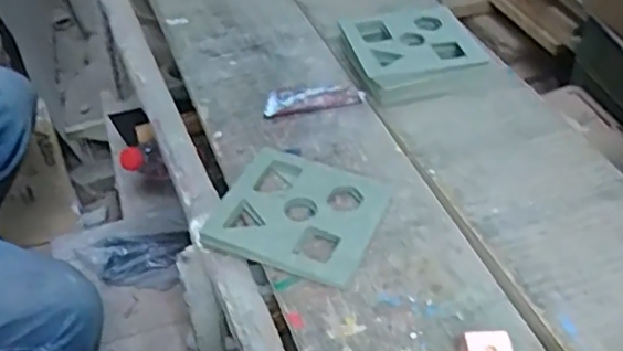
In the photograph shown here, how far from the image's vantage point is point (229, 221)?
1.941ft

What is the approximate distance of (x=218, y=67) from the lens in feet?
2.536

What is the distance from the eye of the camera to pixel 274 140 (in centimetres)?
68.2

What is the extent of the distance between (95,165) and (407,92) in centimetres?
99.1

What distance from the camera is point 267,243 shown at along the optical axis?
1.872ft

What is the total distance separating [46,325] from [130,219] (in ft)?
1.275

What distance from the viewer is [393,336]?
0.513 meters

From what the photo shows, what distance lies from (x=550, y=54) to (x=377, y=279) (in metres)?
1.272

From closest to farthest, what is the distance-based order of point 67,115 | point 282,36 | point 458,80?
1. point 458,80
2. point 282,36
3. point 67,115

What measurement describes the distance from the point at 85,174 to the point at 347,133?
972mm

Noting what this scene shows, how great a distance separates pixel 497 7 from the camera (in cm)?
183.0

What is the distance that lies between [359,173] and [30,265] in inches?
13.65

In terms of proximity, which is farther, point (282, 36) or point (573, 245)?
point (282, 36)

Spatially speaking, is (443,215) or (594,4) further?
(594,4)

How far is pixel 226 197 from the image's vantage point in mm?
607

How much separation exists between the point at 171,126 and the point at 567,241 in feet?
1.381

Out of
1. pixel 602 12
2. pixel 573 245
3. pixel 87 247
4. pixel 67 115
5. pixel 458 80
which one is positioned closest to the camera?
pixel 573 245

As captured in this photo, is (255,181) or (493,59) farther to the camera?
(493,59)

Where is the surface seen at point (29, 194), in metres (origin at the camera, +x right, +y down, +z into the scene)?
(-0.554, 0.038, 1.305)

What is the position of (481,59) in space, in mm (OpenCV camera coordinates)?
(191, -131, 744)

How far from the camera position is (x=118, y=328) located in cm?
91.6

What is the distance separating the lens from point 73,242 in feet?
3.343

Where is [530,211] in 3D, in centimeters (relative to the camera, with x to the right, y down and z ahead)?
(19.9, 3.3, 59.9)
